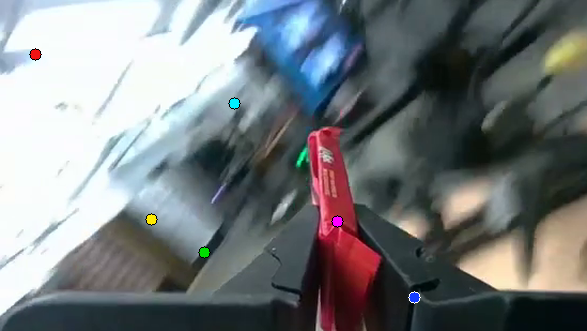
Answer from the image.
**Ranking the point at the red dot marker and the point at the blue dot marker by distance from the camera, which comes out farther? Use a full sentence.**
For the point at the red dot marker versus the point at the blue dot marker, the deeper object is the point at the red dot marker.

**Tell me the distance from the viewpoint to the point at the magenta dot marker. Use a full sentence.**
The depth of the point at the magenta dot marker is 0.3 feet.

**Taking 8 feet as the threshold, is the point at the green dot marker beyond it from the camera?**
yes

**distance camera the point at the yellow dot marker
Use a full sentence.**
The point at the yellow dot marker lies at roughly 16.3 feet from the camera.

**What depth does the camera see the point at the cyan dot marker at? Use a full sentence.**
From where the picture was taken, the point at the cyan dot marker is about 15.6 feet away.

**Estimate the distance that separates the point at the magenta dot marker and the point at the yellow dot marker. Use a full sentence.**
The segment joining the point at the magenta dot marker and the point at the yellow dot marker has a length of 17.4 feet.

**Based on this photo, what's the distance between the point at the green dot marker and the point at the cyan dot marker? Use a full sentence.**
The distance separating the point at the green dot marker and the point at the cyan dot marker is roughly 7.4 feet.

